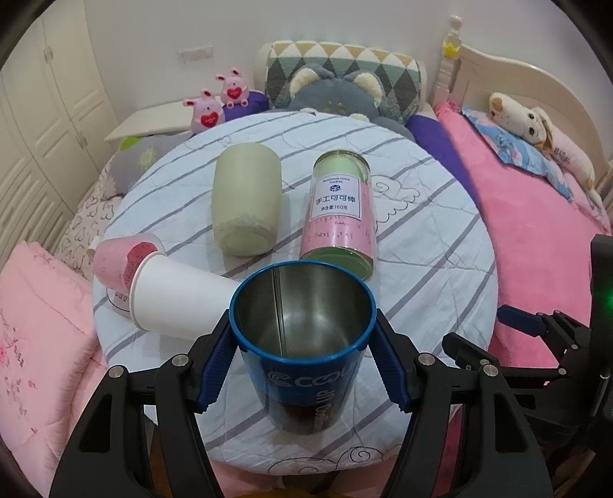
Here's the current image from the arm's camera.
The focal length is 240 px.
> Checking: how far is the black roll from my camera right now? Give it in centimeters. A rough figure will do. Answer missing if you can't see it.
missing
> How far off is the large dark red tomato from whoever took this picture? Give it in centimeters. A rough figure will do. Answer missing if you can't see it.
missing
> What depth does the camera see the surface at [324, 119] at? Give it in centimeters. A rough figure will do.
40
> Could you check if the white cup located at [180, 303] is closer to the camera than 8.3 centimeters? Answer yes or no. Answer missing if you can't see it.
no
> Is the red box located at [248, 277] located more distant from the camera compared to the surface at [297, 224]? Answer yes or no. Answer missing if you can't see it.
missing
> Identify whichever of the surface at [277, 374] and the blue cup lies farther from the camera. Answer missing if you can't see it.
blue cup
